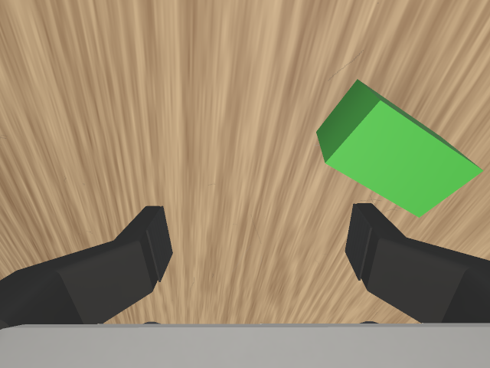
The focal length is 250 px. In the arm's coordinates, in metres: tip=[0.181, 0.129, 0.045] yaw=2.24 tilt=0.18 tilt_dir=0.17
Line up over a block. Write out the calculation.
Block: pixel (392, 152)
Where the gripper would land: (267, 133)
Offset right in the picture ≈ 0.061 m
Offset up in the picture ≈ 0.009 m, ignoring height (the point only appears below the landing spot because of the viewpoint)
Picture right, in the arm's axes = (cos(yaw), sin(yaw)) = (cos(2.24), sin(2.24)) = (-0.620, 0.784)
Picture up, in the arm's axes = (-sin(yaw), cos(yaw)) = (-0.784, -0.620)
Move = offset right × picture right + offset up × picture up = 0.061 × (-0.620, 0.784) + 0.009 × (-0.784, -0.620) = (-0.045, 0.042) m
Goal = tip + move = (0.181, 0.129) + (-0.045, 0.042) = (0.136, 0.171) m
Length of the move = √((-0.045)² + 0.042²) = 0.062 m
Lined up to begin with (within 0.02 m)? 0.062 ≥ 0.02, so no
